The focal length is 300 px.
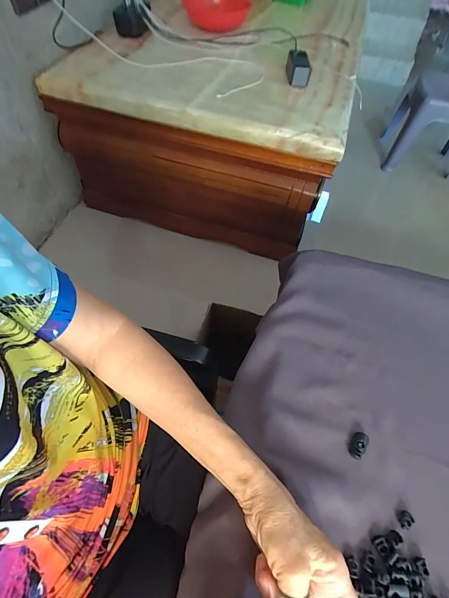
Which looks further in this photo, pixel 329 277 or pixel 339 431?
pixel 329 277

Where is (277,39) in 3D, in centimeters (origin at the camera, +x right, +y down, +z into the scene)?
(21.3, -104.5, 122.7)

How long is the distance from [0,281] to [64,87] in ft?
3.26

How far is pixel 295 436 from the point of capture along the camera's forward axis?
339 mm

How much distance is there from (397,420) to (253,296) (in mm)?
1006

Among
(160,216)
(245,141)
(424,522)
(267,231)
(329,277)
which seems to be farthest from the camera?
(160,216)

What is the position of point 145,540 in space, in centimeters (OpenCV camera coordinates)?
(-8.8, 26.8, 33.0)

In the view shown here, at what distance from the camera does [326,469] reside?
324 mm

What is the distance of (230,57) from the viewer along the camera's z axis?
119.3cm

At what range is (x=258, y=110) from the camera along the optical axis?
89.8 centimetres

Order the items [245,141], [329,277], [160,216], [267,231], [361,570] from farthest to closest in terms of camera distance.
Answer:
[160,216] > [267,231] > [245,141] > [329,277] > [361,570]

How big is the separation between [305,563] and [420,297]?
377 mm

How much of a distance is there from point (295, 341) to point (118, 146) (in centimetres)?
95.4

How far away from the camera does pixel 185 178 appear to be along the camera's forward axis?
3.406 ft

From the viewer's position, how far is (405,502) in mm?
315

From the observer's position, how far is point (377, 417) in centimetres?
36.4

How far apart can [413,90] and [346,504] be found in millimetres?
1960

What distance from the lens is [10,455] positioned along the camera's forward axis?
20.1cm

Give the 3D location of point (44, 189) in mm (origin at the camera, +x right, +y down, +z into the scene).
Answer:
(-697, -424, 1148)

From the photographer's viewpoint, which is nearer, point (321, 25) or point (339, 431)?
point (339, 431)

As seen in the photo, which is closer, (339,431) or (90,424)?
(90,424)

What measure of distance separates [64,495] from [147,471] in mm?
104

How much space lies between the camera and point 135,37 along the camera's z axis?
112.1 cm
